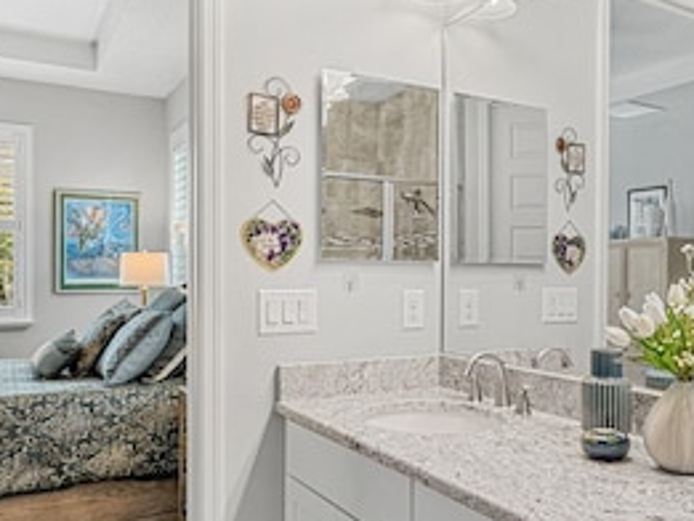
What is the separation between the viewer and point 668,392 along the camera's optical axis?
1.24m

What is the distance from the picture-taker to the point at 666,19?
1540 mm

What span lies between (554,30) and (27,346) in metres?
5.16

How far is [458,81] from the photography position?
2.20 meters

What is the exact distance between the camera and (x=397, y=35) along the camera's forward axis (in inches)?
85.4

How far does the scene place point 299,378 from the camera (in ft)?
6.54

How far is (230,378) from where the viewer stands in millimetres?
1935

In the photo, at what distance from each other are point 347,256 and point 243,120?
469 mm

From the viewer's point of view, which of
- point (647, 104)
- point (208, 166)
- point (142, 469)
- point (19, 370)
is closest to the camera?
point (647, 104)

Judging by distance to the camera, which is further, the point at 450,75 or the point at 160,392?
the point at 160,392

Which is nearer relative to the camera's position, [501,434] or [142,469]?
[501,434]

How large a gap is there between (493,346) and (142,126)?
4858 millimetres

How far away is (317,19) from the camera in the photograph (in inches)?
80.9

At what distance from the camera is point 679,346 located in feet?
4.07

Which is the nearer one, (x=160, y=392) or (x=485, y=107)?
(x=485, y=107)

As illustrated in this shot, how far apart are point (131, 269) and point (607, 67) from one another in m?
4.34

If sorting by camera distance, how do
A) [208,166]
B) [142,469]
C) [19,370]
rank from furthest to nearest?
[19,370]
[142,469]
[208,166]

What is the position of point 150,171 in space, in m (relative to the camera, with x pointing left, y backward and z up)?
(1.57, -6.26, 0.73)

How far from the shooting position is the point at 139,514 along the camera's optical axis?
332 centimetres

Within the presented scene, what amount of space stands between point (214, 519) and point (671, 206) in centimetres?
139

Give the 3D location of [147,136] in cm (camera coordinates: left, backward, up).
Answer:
(159, -627, 102)

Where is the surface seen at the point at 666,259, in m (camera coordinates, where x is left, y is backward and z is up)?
(-0.71, -1.50, 0.00)

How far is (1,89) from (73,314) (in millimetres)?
1782
